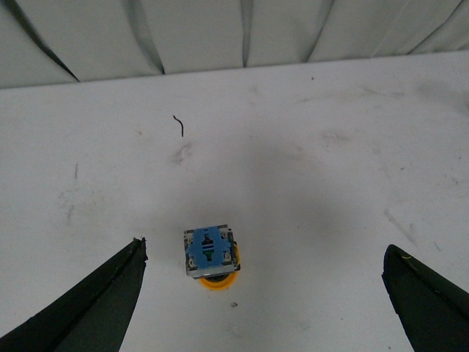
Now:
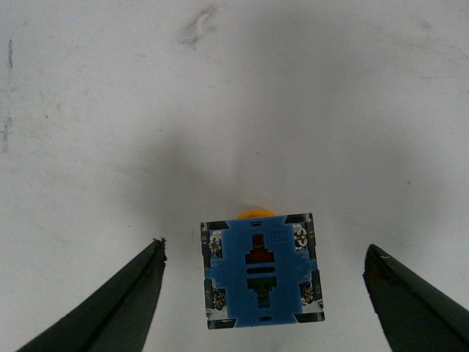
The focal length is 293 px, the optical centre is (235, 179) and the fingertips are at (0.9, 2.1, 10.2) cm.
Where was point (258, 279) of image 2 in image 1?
[206, 250]
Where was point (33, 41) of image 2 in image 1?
[90, 164]
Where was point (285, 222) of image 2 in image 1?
[217, 228]
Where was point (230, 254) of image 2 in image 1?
[195, 242]
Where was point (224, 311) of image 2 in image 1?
[193, 264]
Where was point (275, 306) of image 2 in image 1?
[213, 260]
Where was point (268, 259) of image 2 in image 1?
[211, 242]
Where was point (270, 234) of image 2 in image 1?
[211, 233]
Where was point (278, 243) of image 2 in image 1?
[214, 236]
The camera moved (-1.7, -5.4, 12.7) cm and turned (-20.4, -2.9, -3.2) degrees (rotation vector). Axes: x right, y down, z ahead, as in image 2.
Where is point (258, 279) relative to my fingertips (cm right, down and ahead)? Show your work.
Match in image 1: (206, 250)
Lens distortion: small
Corrected for the turn = (206, 250) rotated by (20.4, 2.9, 3.2) degrees = (221, 143)
Parallax in y = 143 − 279 = -136 px
Pixels from centre = 143 − 179 = -36 px
Depth = (focal length × move down − pixels from centre × move ahead) ÷ parallax = (293 × (-5.4) − (-36) × 12.7) ÷ (-136) = (-1582.2 − (-457.2)) ÷ (-136) = -1125 ÷ (-136) = 8.3 cm
Right of the camera = (x − centre x) × depth ÷ focal length = (258 − 235) × 8.3 ÷ 293 = 0.7 cm
Down from the camera = (y − centre y) × depth ÷ focal length = (279 − 179) × 8.3 ÷ 293 = 2.8 cm
From the fingertips = (right, down, depth) − fingertips = (0.7, 2.8, 8.3) − (0.9, 2.1, 10.2) = (-0.2, 0.7, -1.9) cm
Between the fingers? yes
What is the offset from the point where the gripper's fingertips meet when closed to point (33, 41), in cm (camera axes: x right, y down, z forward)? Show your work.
Match in image 1: (90, 164)
Lens distortion: small
Corrected for the turn = (90, 164) rotated by (20.4, 2.9, 3.2) degrees = (100, 46)
Parallax in x = 100 − 33 = 67 px
Pixels from centre = 100 − 235 = -135 px
Depth = (focal length × move right − pixels from centre × move ahead) ÷ parallax = (293 × (-1.7) − (-135) × 12.7) ÷ 67 = (-498.1 − (-1714.5)) ÷ 67 = 1216.4 ÷ 67 = 18.2 cm
Right of the camera ≈ -12.7 cm
Down from the camera ≈ -8.7 cm
From the fingertips = (right, down, depth) − fingertips = (-12.7, -8.7, 18.2) − (0.9, 2.1, 10.2) = (-13.6, -10.8, 8.0) cm
Between the fingers? no
